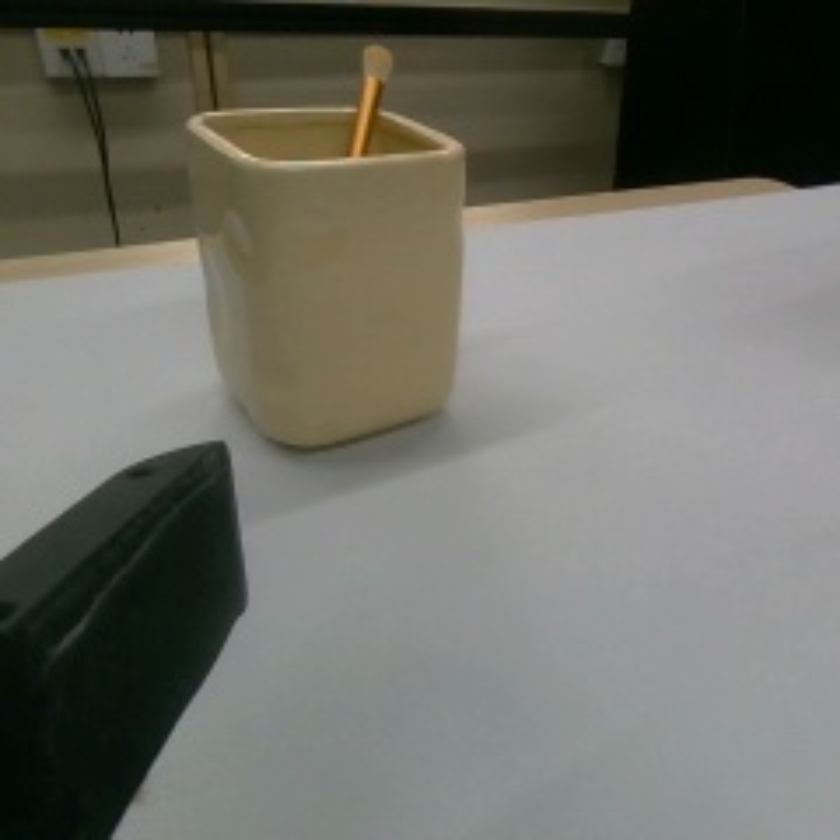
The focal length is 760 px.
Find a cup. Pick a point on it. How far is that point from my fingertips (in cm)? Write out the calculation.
Where the fingertips would meet: at (584, 469), depth ≈ 11.4 cm
Cup: at (327, 267), depth ≈ 25.1 cm
Forward = object depth − fingertip depth = 25.1 − 11.4 = 13.7 cm
Right of the fingertips ≈ -7.3 cm
Down from the fingertips ≈ -5.8 cm
Total distance = √(forward² + right² + down²) = √(13.7² + (-7.3)² + (-5.8)²) = 16.6 cm
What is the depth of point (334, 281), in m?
0.255
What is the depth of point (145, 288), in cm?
40.5
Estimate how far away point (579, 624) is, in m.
0.231
